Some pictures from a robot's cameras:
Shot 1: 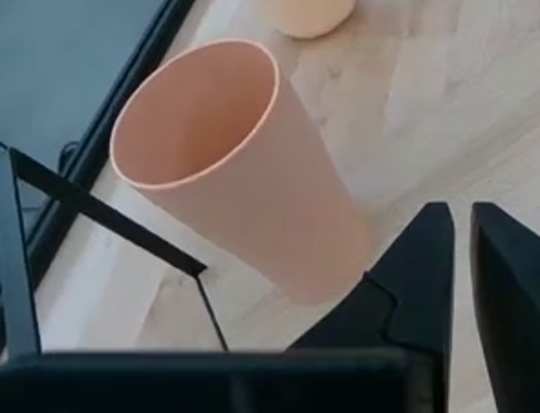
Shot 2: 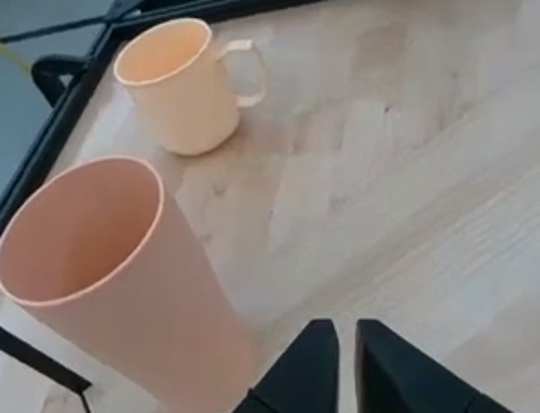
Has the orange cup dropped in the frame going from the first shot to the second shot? yes
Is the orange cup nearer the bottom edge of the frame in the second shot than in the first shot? yes
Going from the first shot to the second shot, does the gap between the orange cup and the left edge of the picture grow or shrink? shrink
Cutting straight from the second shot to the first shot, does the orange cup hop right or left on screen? right
